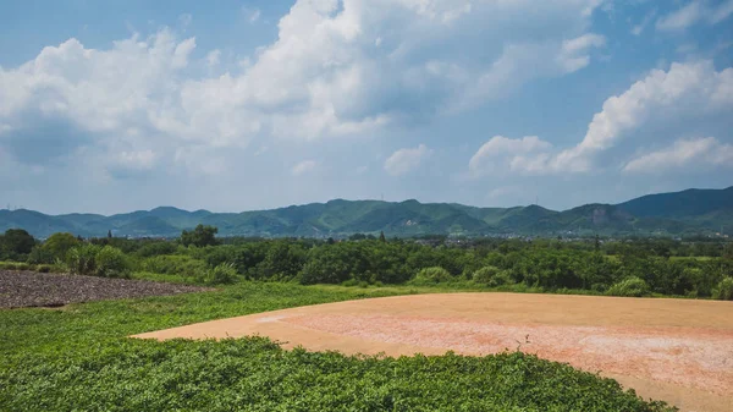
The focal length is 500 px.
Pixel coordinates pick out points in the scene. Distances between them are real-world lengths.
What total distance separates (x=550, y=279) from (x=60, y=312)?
27.1 metres

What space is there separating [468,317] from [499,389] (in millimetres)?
8460

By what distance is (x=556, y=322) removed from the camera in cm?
1652

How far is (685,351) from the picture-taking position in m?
12.2

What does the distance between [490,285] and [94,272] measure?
3010cm

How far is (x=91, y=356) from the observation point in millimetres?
11914

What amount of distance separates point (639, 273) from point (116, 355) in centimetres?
2939

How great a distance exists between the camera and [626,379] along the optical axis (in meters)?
10.2

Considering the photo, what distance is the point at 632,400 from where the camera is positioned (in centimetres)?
876

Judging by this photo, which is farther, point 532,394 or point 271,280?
point 271,280

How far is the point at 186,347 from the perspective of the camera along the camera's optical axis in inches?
499

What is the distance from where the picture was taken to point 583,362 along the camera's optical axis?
1141cm

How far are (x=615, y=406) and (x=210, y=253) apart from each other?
136 feet

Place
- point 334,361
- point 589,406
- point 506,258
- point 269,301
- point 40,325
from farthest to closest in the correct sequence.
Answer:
point 506,258 → point 269,301 → point 40,325 → point 334,361 → point 589,406

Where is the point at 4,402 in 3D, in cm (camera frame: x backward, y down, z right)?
(-965, 381, -702)

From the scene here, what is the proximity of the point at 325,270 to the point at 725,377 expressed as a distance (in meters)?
30.1

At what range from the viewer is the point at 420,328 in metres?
15.9

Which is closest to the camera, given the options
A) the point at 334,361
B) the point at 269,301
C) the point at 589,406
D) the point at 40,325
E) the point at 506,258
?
the point at 589,406

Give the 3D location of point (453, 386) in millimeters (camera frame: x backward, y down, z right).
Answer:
(-9336, 3391, 1638)

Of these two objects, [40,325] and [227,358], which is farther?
[40,325]

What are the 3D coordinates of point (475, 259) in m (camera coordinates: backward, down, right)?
(-41.03, 4.43, 9.01)

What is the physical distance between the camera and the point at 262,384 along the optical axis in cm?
966
